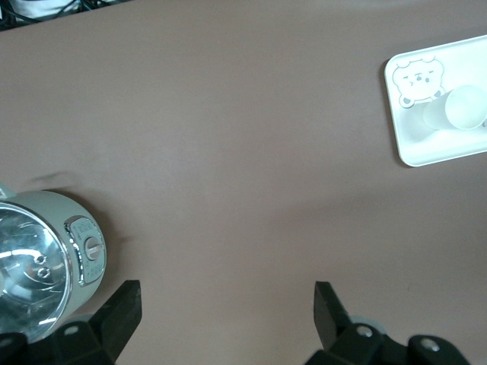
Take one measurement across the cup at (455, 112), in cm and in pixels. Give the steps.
Actual size ≈ 6.9 cm
Edges: (455, 89), (455, 128)
Size in the image = 128 − 89 = 39 px
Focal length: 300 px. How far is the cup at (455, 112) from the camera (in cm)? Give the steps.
Distance = focal length × actual size / size in the image = 300 × 6.9 / 39 = 53.1 cm
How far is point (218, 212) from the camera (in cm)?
59.2
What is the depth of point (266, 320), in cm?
60.8
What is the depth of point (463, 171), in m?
0.59
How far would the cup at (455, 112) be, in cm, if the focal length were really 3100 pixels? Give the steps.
Distance = focal length × actual size / size in the image = 3100 × 6.9 / 39 = 548.5 cm
